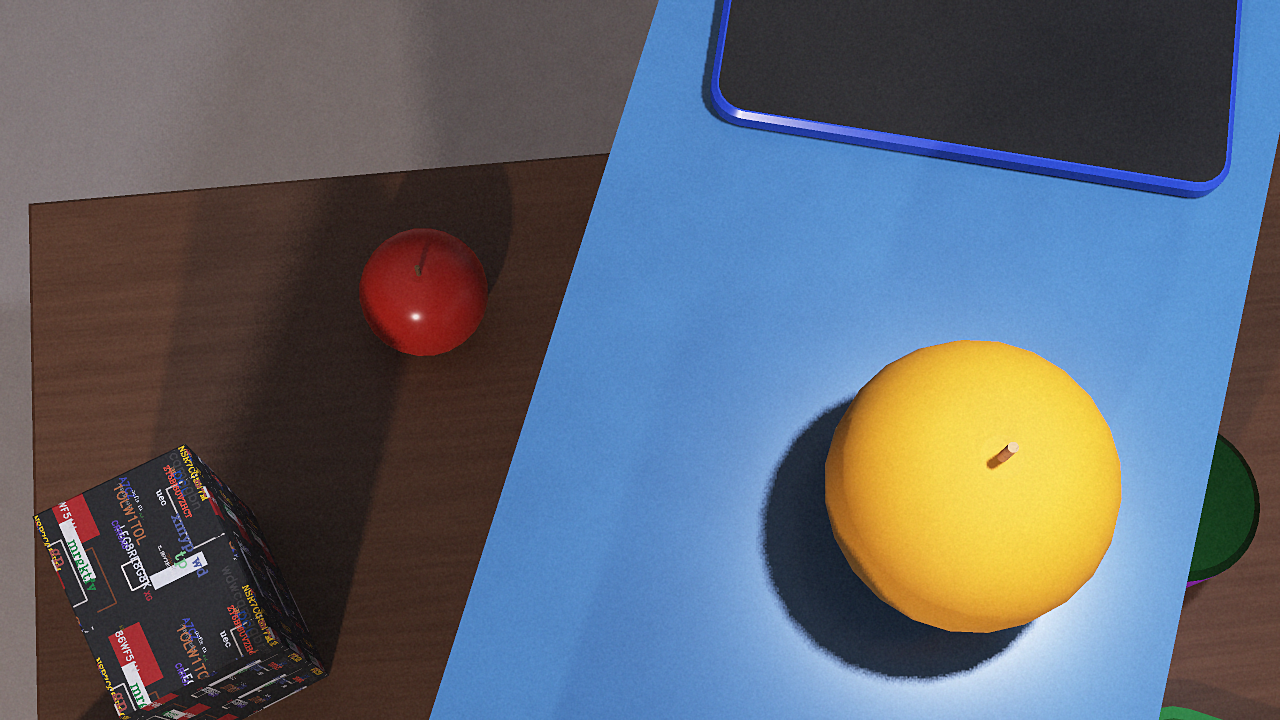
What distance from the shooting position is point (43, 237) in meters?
0.902

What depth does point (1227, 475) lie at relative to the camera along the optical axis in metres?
0.777

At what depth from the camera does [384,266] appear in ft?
2.778

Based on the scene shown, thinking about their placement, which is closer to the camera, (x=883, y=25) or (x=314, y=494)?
(x=883, y=25)

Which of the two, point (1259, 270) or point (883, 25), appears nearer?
point (883, 25)

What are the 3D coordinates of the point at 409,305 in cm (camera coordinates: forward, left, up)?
(84.1, 11.1, 2.6)

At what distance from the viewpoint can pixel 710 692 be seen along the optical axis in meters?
0.446

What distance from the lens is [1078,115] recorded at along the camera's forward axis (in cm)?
48.4

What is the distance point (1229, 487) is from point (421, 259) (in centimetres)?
39.0

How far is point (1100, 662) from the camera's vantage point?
452 millimetres

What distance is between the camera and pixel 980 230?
1.583ft

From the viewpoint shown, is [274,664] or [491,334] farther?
[491,334]

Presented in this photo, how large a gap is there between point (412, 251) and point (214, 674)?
240mm

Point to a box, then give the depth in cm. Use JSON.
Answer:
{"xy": [179, 594], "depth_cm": 69.9}

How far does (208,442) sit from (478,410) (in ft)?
0.448

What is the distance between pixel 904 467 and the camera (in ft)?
1.317

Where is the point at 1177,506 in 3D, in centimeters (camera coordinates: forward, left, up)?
(46.4, -14.3, -3.9)

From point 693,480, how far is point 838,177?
0.314 ft
